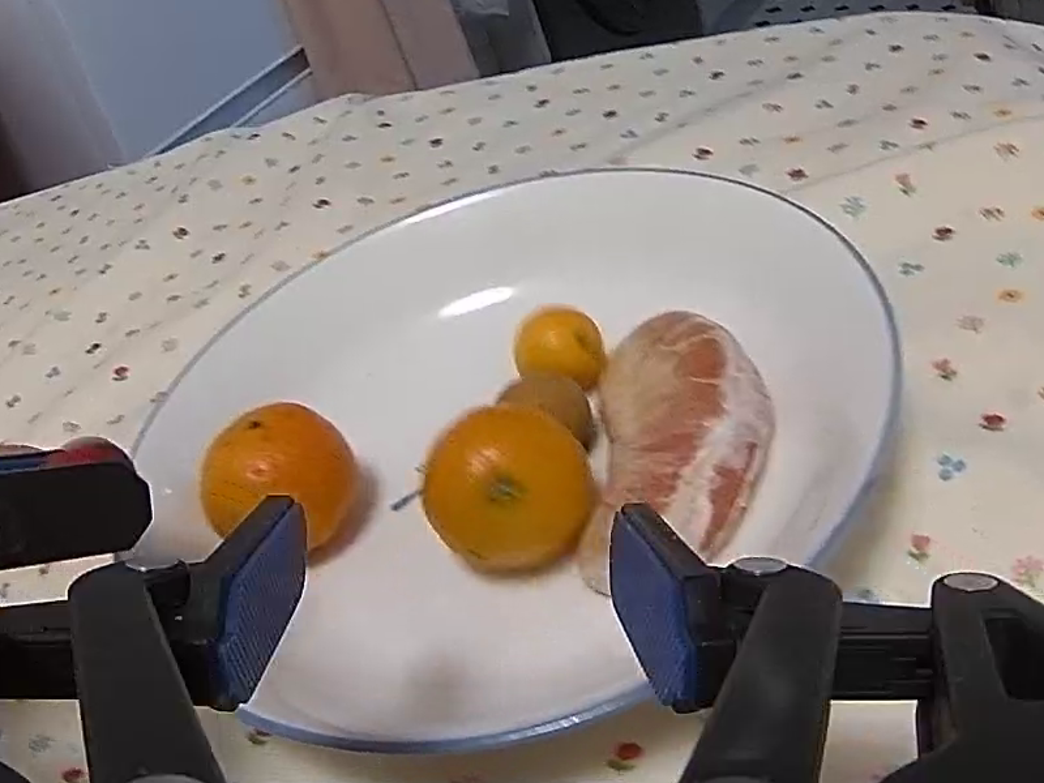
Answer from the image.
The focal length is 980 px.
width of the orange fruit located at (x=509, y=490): 4.1 centimeters.
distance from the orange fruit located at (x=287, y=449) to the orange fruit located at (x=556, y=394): 7.2 centimeters.
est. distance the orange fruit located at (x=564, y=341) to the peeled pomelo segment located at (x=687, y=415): 5.0 centimeters.
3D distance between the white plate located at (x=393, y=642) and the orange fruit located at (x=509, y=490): 4.9 centimeters.
